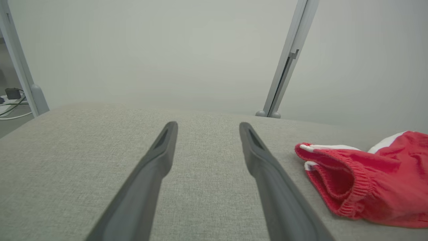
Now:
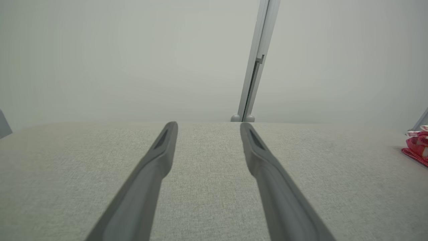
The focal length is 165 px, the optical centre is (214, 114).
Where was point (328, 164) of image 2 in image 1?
hidden
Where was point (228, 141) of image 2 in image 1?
[261, 134]
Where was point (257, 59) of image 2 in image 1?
[290, 53]
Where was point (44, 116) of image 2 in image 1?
[80, 97]
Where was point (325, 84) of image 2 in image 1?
[361, 85]
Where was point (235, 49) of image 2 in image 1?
[269, 42]
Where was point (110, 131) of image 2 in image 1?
[145, 113]
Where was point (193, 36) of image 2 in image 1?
[227, 26]
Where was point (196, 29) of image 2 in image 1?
[230, 19]
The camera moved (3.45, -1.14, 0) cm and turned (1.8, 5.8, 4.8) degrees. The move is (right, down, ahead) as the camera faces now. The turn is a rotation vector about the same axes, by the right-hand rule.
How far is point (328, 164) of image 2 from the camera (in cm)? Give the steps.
Same point in image 1: hidden, so can't triangulate
Depth ~ 29.8 cm
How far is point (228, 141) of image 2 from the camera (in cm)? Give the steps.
Same point in image 1: (261, 134)
Lens distortion: small
Corrected for the turn = (261, 134) rotated by (-1.8, -5.8, -4.8) degrees = (245, 136)
Shift in x = 245 - 228 = 17 px
Pixels from centre = 245 - 214 = 31 px
Depth = (focal length * move right - pixels from centre * move ahead) / shift = (165 * 3.45 - 31 * 0) / 17 = (569.25 - 0) / 17 = 569.25 / 17 = 33.5 cm
